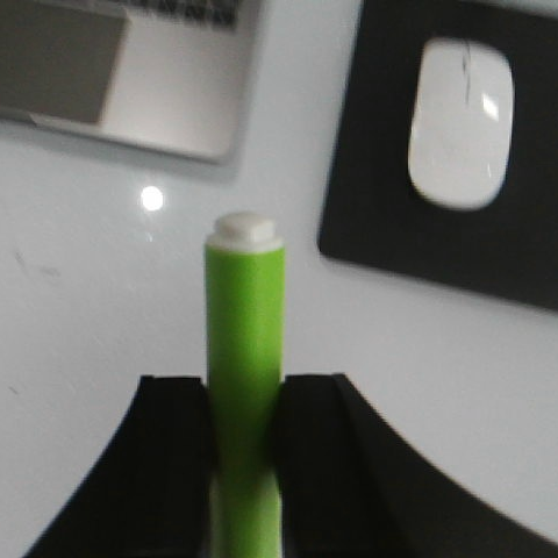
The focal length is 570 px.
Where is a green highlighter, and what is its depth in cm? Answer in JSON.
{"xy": [244, 252], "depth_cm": 9.2}
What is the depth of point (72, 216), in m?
0.350
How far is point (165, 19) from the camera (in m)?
0.387
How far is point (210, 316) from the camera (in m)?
0.100
